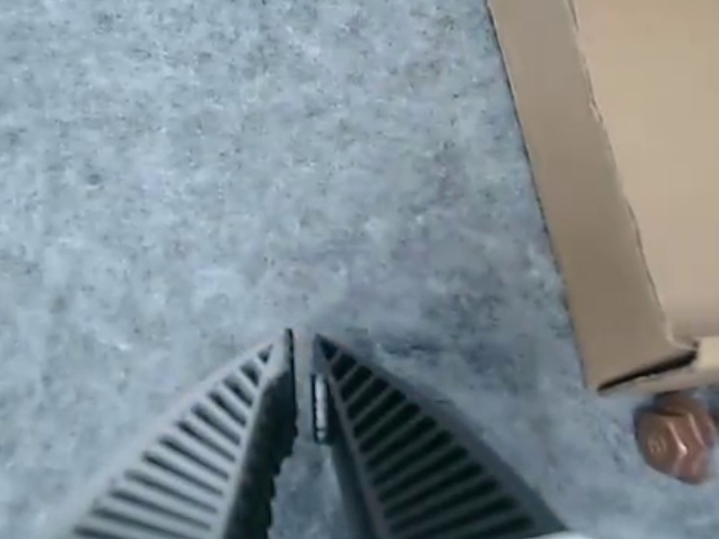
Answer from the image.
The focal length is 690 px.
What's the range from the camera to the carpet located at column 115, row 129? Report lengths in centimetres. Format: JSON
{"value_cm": 18.4}
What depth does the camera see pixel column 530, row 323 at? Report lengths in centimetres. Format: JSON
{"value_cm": 17.7}
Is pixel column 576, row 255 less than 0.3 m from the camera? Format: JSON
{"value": true}
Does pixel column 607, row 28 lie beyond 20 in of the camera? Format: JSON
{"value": false}
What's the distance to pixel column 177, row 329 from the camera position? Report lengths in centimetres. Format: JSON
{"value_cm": 16.3}
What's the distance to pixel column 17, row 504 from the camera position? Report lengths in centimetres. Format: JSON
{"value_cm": 14.3}
